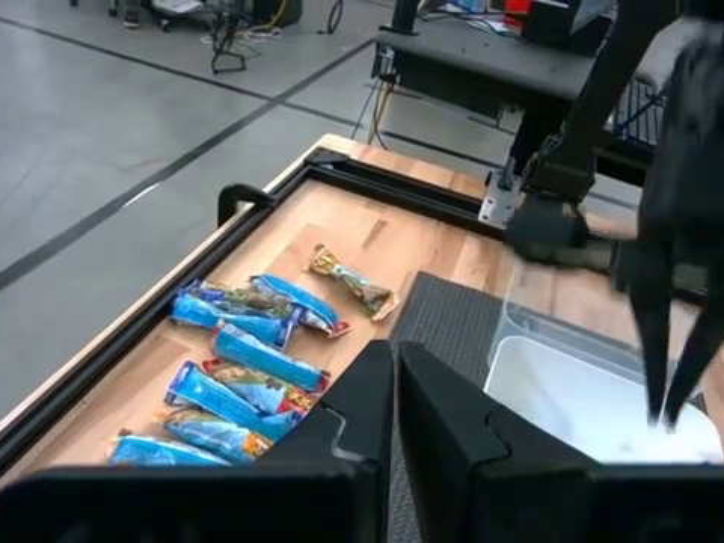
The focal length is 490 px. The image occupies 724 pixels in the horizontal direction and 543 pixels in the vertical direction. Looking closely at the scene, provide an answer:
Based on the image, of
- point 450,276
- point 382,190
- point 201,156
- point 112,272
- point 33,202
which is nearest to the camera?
point 450,276

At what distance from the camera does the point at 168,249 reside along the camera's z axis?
1.85 metres

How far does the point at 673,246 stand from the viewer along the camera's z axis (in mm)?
247

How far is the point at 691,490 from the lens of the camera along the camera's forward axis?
35mm

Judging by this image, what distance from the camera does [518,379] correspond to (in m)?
0.48

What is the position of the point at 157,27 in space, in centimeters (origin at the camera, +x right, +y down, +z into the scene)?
(-159.2, -189.5, 374.9)

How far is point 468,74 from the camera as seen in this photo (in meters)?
0.97

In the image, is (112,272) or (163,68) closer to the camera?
(112,272)

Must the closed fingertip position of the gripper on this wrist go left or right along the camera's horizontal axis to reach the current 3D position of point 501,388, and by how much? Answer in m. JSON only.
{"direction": "right", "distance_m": 0.129}

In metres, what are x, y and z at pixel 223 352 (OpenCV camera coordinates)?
(-0.138, 0.080, 0.483)

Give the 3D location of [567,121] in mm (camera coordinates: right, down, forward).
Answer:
(256, -187, 614)

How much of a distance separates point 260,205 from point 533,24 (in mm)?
843

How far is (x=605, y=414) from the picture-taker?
18.52 inches

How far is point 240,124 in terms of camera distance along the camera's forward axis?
8.916 feet

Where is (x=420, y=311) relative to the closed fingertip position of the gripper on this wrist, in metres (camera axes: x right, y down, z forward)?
(0.063, 0.029, 0.486)

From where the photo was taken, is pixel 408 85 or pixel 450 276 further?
pixel 408 85

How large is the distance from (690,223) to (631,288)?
0.04 meters

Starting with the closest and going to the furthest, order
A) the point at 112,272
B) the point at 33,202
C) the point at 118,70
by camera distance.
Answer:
the point at 112,272 < the point at 33,202 < the point at 118,70

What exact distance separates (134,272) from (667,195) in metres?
1.78

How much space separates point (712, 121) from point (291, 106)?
2999mm

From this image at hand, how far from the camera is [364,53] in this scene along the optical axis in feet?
13.30

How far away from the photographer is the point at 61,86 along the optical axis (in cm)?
275.2

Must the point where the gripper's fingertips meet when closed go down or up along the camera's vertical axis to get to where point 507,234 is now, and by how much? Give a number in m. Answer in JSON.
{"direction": "up", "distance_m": 0.042}

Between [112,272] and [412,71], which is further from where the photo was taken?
[112,272]

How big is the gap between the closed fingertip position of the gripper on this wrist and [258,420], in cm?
34.7

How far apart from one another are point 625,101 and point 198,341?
3.333 ft

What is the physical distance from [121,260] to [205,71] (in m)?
1.96
